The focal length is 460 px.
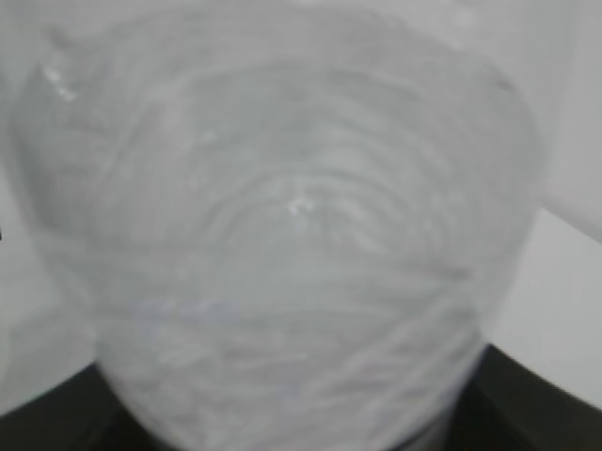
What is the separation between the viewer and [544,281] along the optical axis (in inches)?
14.64

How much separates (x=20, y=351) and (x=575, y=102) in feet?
1.42

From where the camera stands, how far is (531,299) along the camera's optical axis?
0.36 meters

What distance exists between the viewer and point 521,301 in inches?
14.00

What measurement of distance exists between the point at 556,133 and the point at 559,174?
3.7 centimetres

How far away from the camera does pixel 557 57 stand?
1.207 feet

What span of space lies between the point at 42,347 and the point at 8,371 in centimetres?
2.1

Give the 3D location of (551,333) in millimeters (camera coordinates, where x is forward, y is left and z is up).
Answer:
(335, -179, -90)

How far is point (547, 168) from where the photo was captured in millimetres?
415

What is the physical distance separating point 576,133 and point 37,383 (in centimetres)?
42.7

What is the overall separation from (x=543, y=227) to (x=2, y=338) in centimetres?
42.5

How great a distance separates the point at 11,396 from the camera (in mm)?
257

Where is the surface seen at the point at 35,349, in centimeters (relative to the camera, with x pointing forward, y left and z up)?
(27.9, 16.0, -8.4)

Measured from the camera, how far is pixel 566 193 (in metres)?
0.41

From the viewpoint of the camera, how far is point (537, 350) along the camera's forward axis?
32.3 centimetres

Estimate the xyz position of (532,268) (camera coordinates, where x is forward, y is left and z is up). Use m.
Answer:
(0.381, -0.188, -0.049)

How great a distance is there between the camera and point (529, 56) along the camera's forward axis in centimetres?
38.2
